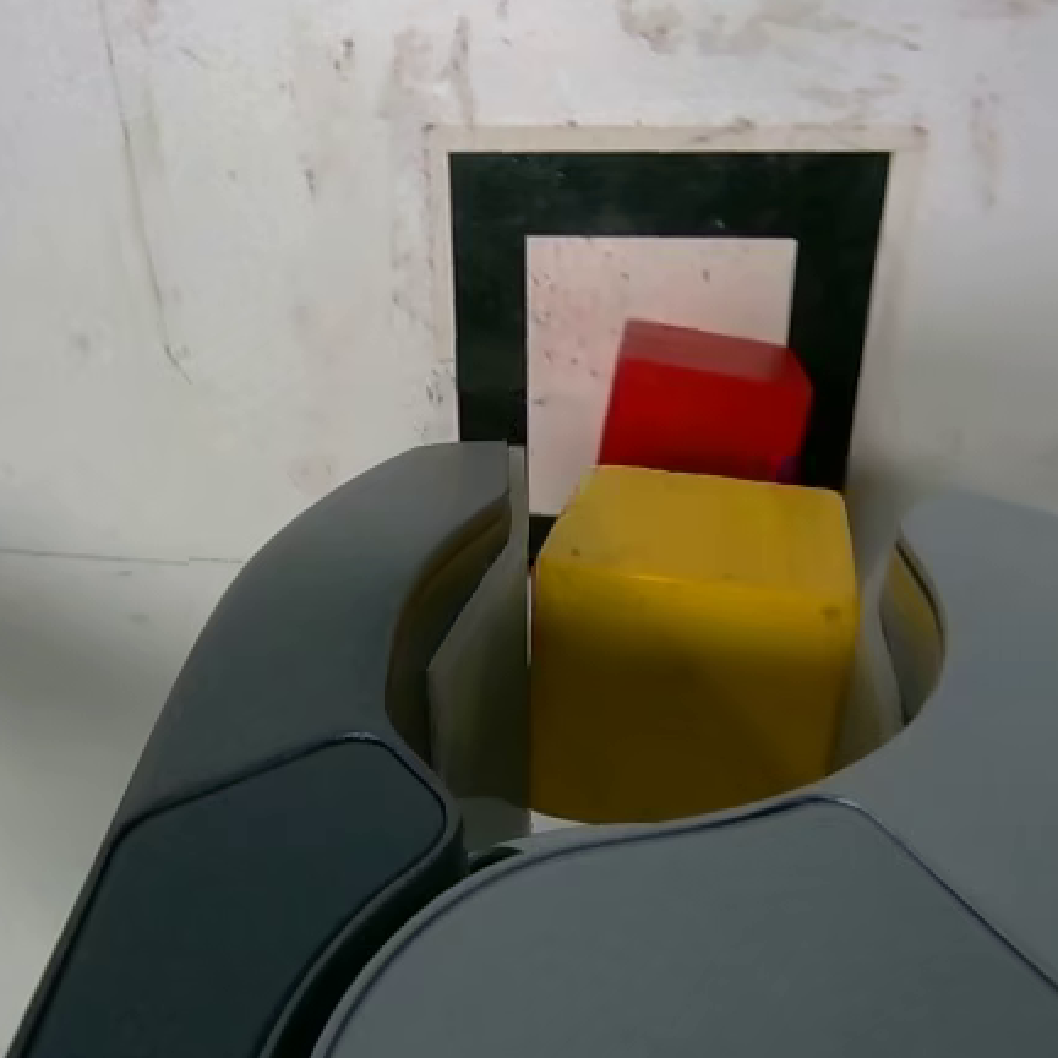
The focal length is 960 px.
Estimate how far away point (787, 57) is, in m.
0.197
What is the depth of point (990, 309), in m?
0.212
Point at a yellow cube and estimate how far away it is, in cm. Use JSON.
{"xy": [694, 596], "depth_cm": 11.2}
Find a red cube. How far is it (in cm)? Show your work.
Position in the image: (706, 402)
Endpoints: (614, 391), (807, 423)
Span in pixels = √((807 - 614)² + (423 - 391)²) = 196 px
Physical span ≈ 3.9 cm
Depth = focal length · physical span / span in pixels = 960 · 3.9 / 196 = 19.1 cm
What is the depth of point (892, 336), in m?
0.218
